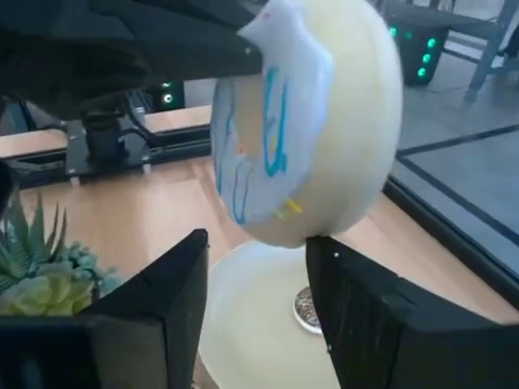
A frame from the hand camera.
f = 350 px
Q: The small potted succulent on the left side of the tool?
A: yes
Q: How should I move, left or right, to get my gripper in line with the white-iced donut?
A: right
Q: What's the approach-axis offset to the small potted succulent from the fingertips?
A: 143 mm
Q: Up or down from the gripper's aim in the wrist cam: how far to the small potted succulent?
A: 105 mm down
